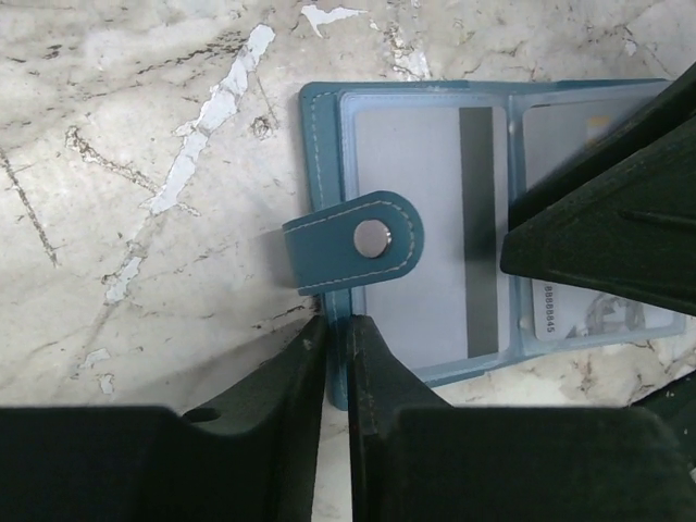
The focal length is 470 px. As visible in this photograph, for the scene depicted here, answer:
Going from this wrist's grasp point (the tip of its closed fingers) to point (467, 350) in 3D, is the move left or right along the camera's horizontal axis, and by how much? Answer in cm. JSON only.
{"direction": "right", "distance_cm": 4.5}

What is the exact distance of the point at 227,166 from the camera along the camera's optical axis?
13.9 centimetres

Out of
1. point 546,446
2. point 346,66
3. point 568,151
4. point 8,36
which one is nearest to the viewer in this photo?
point 546,446

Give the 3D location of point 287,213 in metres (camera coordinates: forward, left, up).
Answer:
(0.147, 0.018, 0.015)

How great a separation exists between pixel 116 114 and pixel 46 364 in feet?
0.23

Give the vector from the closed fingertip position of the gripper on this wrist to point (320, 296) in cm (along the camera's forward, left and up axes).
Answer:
(0.3, 0.6, 0.9)

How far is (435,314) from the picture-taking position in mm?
160

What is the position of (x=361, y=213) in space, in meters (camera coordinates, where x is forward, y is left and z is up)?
(0.121, -0.004, 0.012)

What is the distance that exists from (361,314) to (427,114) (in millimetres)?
68

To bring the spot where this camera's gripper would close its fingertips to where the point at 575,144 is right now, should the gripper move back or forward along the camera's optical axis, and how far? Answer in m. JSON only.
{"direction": "forward", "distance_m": 0.026}

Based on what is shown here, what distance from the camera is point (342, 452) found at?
160mm

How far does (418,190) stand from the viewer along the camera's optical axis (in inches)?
6.05

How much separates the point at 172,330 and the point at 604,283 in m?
0.12

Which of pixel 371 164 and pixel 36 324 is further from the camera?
pixel 371 164

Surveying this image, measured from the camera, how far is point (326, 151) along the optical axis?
5.68 inches

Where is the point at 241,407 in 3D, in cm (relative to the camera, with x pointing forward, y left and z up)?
(7.7, 1.7, -2.4)

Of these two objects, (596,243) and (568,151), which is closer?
(596,243)

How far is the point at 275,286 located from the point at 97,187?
0.06m

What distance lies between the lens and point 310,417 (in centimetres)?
9.4

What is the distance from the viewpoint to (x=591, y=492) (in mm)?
30

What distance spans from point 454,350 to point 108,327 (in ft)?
0.36

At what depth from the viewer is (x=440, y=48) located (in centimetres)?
16.0

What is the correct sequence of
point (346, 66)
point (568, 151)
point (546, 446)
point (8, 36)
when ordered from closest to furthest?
1. point (546, 446)
2. point (8, 36)
3. point (346, 66)
4. point (568, 151)

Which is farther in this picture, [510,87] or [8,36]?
[510,87]

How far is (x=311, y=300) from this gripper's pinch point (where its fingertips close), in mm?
12

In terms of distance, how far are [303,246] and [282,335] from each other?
0.03m

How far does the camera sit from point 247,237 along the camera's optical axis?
143 mm
